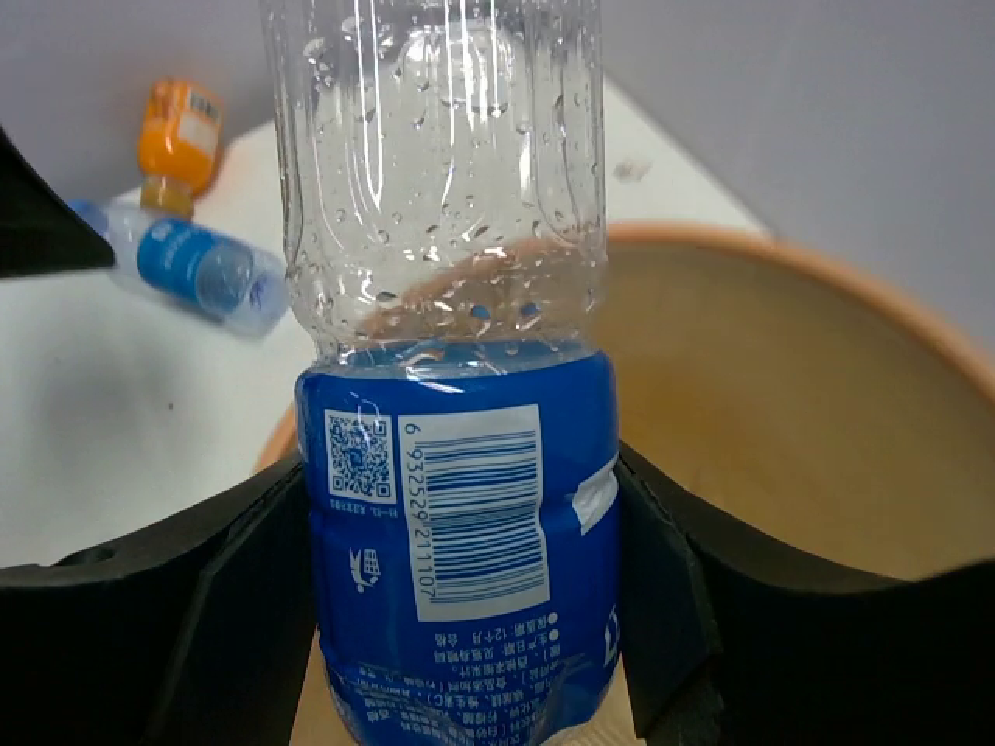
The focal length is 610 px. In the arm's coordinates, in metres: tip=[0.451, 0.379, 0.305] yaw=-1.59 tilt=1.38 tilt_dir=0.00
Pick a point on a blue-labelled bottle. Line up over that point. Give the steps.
Blue-labelled bottle: at (459, 529)
Where the gripper would land: (472, 450)
Offset right in the picture ≈ 0.005 m (measured in the arm's xy plane; from this camera angle, the point appears left of the landing spot)
Offset up in the picture ≈ -0.031 m
Picture right, in the arm's axes = (cos(yaw), sin(yaw)) = (cos(-1.59), sin(-1.59)) = (-0.019, -1.000)
Picture up, in the arm's axes = (-sin(yaw), cos(yaw)) = (1.000, -0.019)
Move = offset right × picture right + offset up × picture up = 0.005 × (-0.019, -1.000) + (-0.031) × (1.000, -0.019) = (-0.031, -0.004) m
New position = tip + move = (0.451, 0.379) + (-0.031, -0.004) = (0.420, 0.375) m
Distance to move = √((-0.031)² + (-0.004)²) = 0.031 m
Lined up already (within 0.02 m)? 0.031 ≥ 0.02, so no
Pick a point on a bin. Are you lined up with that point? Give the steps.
Bin: at (809, 389)
Where the gripper would land: (472, 450)
Offset right in the picture ≈ 0.118 m
Offset up in the picture ≈ 0.051 m
Picture right, in the arm's axes = (cos(yaw), sin(yaw)) = (cos(-1.59), sin(-1.59)) = (-0.019, -1.000)
Picture up, in the arm's axes = (-sin(yaw), cos(yaw)) = (1.000, -0.019)
Move = offset right × picture right + offset up × picture up = 0.118 × (-0.019, -1.000) + 0.051 × (1.000, -0.019) = (0.049, -0.119) m
New position = tip + move = (0.451, 0.379) + (0.049, -0.119) = (0.500, 0.260) m
Distance to move = √(0.049² + (-0.119)²) = 0.129 m
Lined up (within 0.02 m)? 0.129 ≥ 0.02, so no
